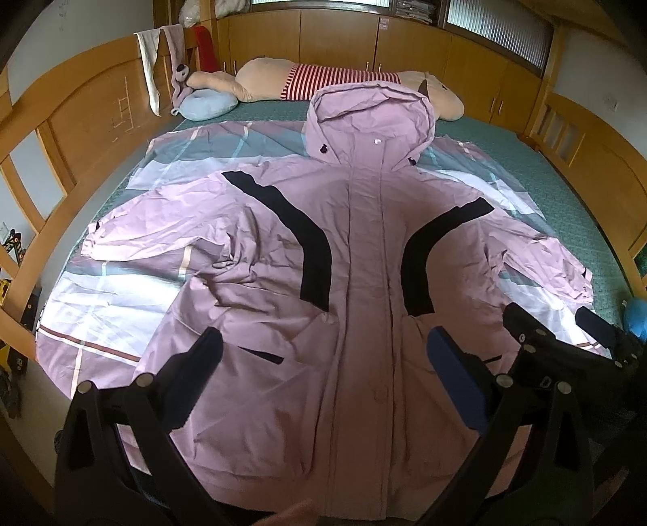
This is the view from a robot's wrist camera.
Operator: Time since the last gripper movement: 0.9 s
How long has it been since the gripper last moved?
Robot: It has been 0.9 s since the gripper last moved.
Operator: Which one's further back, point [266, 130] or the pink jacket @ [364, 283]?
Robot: Point [266, 130] is the more distant one.
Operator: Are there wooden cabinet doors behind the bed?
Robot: Yes, there are.
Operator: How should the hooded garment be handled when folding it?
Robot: Fold the sleeves inward first.
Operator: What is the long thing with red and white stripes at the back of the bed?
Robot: It is a long plush toy or pillow wearing a striped outfit.
